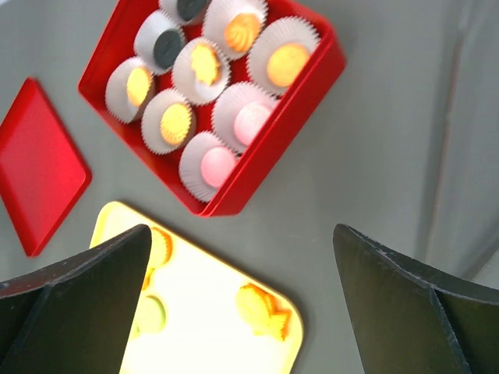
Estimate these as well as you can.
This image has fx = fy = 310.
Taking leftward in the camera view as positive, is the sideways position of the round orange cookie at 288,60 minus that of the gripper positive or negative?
Negative.
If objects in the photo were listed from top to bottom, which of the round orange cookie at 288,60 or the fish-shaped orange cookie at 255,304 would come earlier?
The round orange cookie.
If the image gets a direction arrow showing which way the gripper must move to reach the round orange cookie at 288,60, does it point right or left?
Right.
